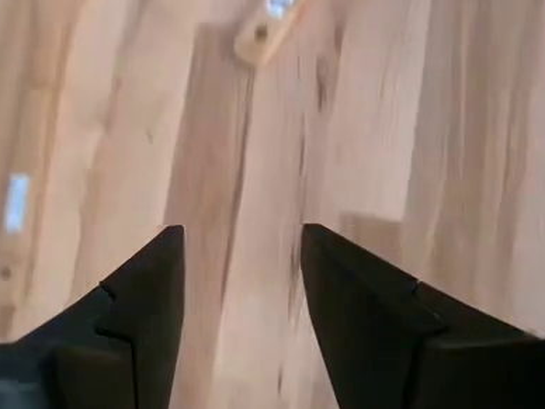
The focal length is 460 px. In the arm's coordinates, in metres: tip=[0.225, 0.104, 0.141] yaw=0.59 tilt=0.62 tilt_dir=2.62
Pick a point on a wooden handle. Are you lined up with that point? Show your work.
Wooden handle: pixel (264, 28)
Where the gripper would land if lowered vertically: (310, 245)
Offset right in the image ≈ -0.020 m
Offset up in the image ≈ 0.124 m
Image right, in the arm's axes = (cos(yaw), sin(yaw)) = (cos(0.59), sin(0.59)) = (0.831, 0.556)
Image up, in the arm's axes = (-sin(yaw), cos(yaw)) = (-0.556, 0.831)
Move = offset right × image right + offset up × image up = -0.020 × (0.831, 0.556) + 0.124 × (-0.556, 0.831) = (-0.086, 0.092) m
Goal = tip + move = (0.225, 0.104) + (-0.086, 0.092) = (0.139, 0.196) m
Distance to move = √((-0.086)² + 0.092²) = 0.126 m
Lined up (within 0.02 m)? 0.126 ≥ 0.02, so no
